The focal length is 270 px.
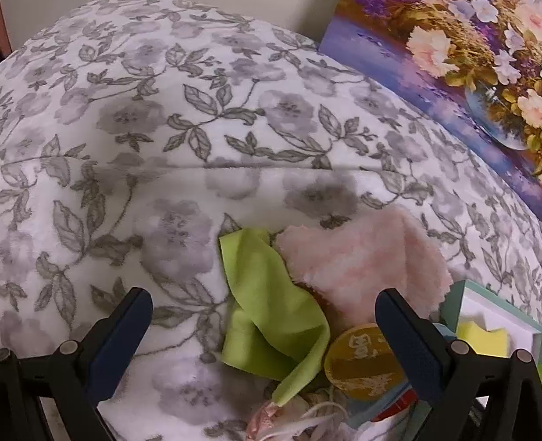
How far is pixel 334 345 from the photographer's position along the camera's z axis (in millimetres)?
136

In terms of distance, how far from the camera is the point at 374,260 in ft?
0.524

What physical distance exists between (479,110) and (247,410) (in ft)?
1.588

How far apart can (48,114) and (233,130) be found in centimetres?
22.4

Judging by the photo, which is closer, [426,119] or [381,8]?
[381,8]

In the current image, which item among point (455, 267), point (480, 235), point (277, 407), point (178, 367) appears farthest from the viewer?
point (480, 235)

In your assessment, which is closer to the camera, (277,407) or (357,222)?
(277,407)

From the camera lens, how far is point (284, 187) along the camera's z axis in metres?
0.232

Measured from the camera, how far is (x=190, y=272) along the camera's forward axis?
0.632 ft

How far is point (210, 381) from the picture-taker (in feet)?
0.541

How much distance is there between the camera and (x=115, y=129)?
0.223 meters

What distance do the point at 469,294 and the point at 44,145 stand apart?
1.578 feet

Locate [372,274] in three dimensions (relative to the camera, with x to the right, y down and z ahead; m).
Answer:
(0.063, 0.034, 0.156)

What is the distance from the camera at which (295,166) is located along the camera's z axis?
0.251 meters

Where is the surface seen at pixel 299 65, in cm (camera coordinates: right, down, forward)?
(4.0, -20.8, 31.9)

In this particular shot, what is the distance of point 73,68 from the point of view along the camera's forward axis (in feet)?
0.798

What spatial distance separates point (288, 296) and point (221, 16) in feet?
1.417

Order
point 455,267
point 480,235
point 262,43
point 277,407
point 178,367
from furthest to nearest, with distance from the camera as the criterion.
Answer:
1. point 262,43
2. point 480,235
3. point 455,267
4. point 178,367
5. point 277,407

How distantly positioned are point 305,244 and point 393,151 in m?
0.205

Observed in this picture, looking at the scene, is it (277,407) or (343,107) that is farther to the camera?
(343,107)

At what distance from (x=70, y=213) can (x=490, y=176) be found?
1.885 feet

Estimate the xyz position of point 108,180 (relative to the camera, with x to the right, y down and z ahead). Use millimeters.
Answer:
(-136, -33, 194)

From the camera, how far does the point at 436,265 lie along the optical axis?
0.177m
